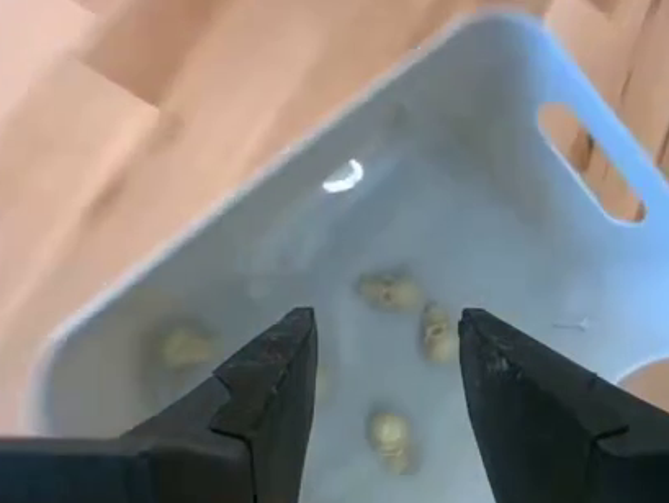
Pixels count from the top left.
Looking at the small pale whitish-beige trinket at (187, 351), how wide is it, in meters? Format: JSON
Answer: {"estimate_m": 0.020}
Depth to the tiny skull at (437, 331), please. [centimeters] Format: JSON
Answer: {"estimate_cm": 24.0}
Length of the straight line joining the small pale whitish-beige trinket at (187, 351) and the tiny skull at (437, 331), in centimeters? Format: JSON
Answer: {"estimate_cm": 10.9}
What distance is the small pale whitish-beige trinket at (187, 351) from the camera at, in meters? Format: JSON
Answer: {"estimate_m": 0.216}
